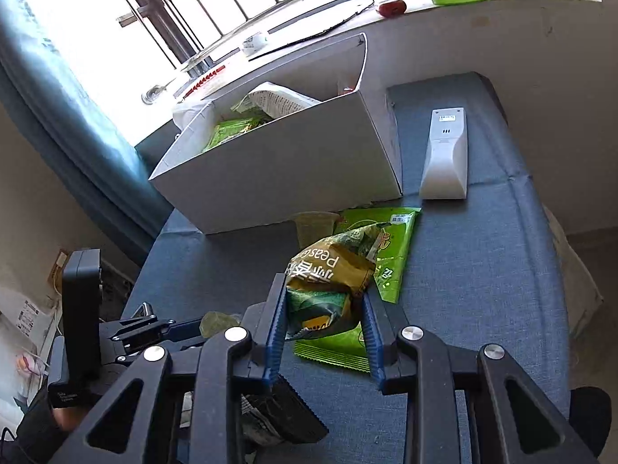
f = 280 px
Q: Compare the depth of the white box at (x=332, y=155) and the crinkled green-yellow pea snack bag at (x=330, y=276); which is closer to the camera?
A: The crinkled green-yellow pea snack bag
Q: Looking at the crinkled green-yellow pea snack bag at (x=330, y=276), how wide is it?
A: 3.2cm
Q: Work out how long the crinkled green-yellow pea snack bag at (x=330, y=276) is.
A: 4.7cm
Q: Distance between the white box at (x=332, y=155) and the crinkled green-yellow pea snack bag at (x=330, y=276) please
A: 15.0cm
